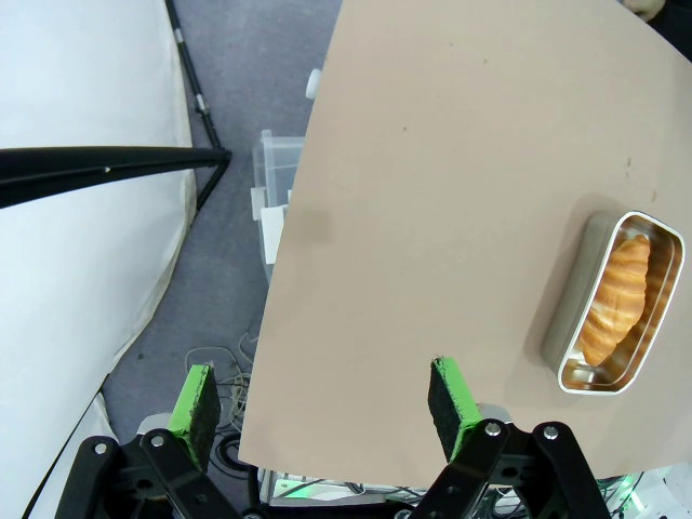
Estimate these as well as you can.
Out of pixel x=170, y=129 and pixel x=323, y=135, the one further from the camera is pixel x=170, y=129.
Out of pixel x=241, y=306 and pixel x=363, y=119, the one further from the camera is pixel x=241, y=306.
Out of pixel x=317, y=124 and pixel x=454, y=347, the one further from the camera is pixel x=454, y=347.
